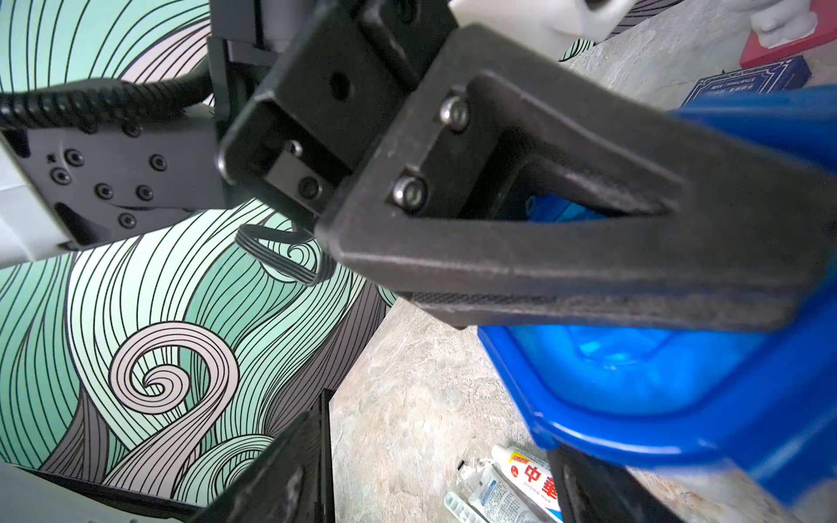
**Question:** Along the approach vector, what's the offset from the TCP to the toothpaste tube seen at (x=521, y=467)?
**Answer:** 56 mm

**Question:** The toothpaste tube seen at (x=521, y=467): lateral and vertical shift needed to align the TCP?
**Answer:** right by 63 mm; down by 116 mm

